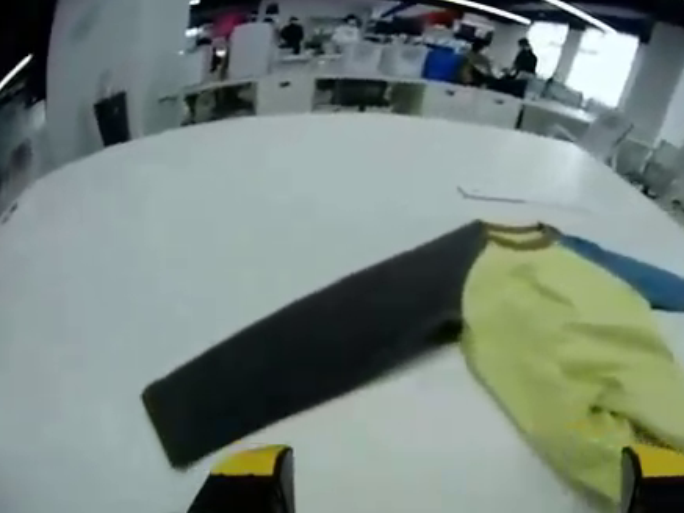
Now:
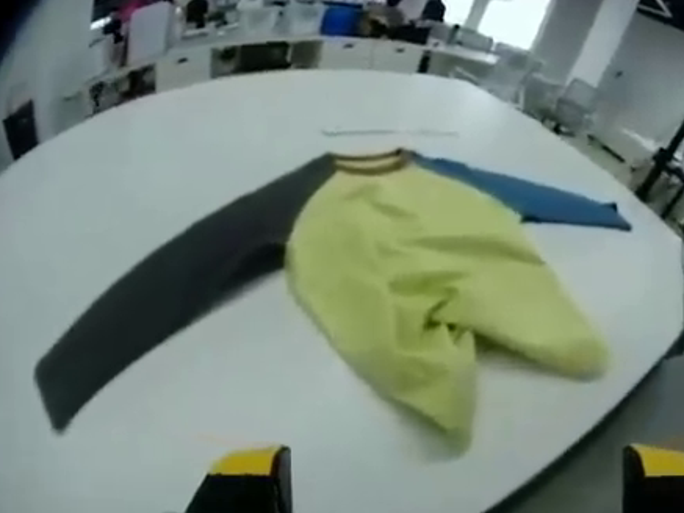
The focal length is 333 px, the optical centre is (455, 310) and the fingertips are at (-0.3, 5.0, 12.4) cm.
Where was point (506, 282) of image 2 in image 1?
[647, 372]
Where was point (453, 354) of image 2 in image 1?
[617, 440]
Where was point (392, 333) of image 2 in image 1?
[568, 419]
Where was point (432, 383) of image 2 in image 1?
[603, 465]
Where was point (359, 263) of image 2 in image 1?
[530, 347]
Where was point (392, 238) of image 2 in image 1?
[554, 323]
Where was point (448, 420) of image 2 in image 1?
[612, 496]
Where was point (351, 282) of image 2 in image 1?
[526, 366]
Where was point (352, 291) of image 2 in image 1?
[530, 376]
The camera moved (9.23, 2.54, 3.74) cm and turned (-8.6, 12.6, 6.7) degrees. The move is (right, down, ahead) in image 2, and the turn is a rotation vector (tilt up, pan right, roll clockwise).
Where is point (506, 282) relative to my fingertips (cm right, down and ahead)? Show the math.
Same point in image 1: (647, 372)
Lens distortion: too large to triangulate
Depth by eye: about 33.2 cm
Right of the camera = (x - centre x) * depth / focal length = (506 - 455) * 33.2 / 333 = 5.1 cm
Down from the camera = (y - centre y) * depth / focal length = (282 - 310) * 33.2 / 333 = -2.8 cm
Offset = (right, down, depth) - fingertips = (5.1, -2.8, 33.2) - (-0.3, 5.0, 12.4) = (5.4, -7.8, 20.8) cm
Would the fingertips close on that exact spot? no
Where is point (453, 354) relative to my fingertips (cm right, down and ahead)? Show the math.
Same point in image 1: (617, 440)
Lens distortion: too large to triangulate
Depth by eye: about 23.8 cm
Right of the camera = (x - centre x) * depth / focal length = (453 - 455) * 23.8 / 333 = -0.1 cm
Down from the camera = (y - centre y) * depth / focal length = (354 - 310) * 23.8 / 333 = 3.1 cm
Offset = (right, down, depth) - fingertips = (-0.1, 3.1, 23.8) - (-0.3, 5.0, 12.4) = (0.2, -1.9, 11.4) cm
Would the fingertips close on that exact spot? no
